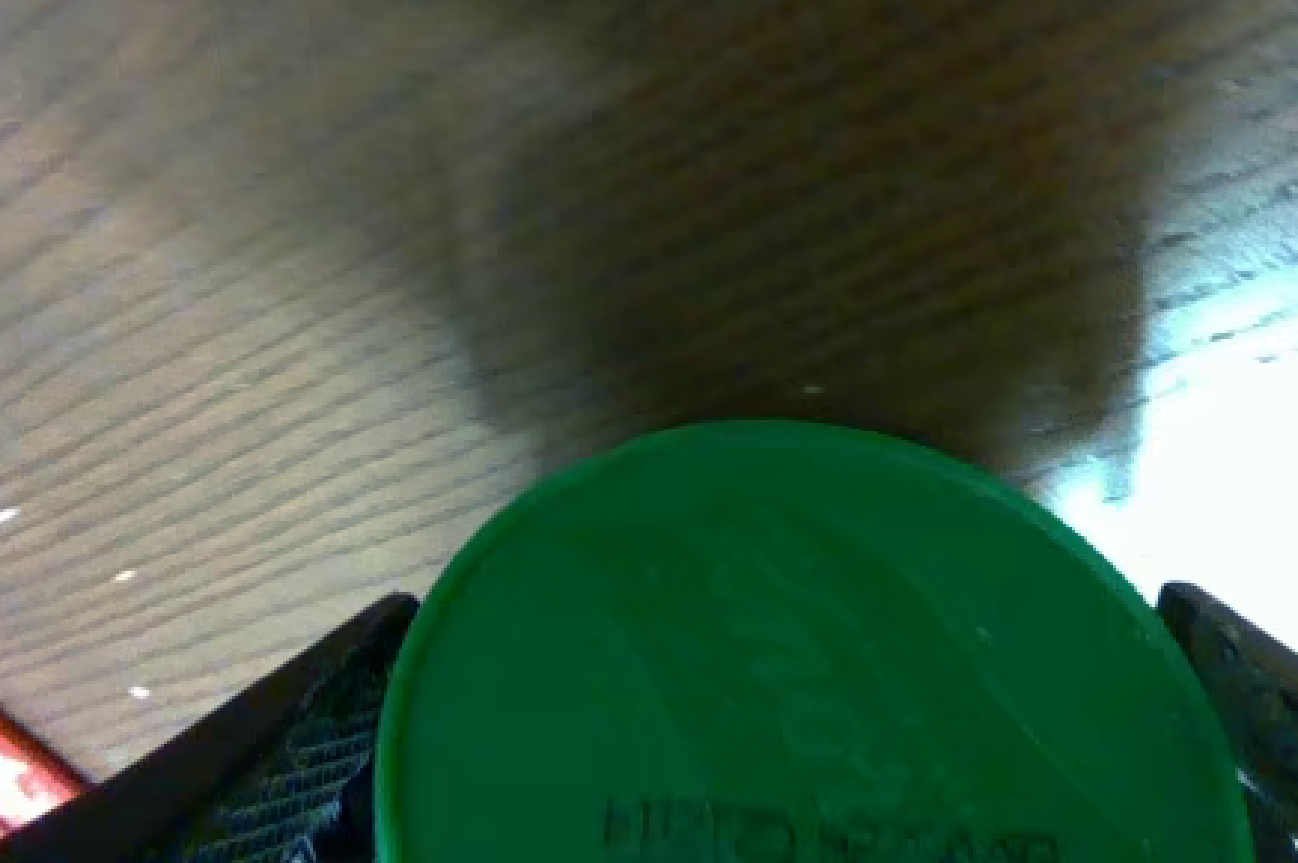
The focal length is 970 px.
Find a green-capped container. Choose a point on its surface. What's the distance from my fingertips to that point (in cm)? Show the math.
Where the fingertips would meet: at (772, 678), depth ≈ 9.5 cm
Green-capped container: at (778, 653), depth ≈ 7.7 cm
Ahead = object depth - fingertip depth = 7.7 - 9.5 = -1.8 cm
Right of the fingertips ≈ 0.1 cm
Down from the fingertips ≈ -0.8 cm
Distance = sqrt(ahead^2 + right^2 + down^2) = sqrt((-1.8)^2 + 0.1^2 + (-0.8)^2) = 2.0 cm
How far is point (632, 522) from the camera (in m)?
0.082
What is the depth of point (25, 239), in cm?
10.8
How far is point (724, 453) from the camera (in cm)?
8.5
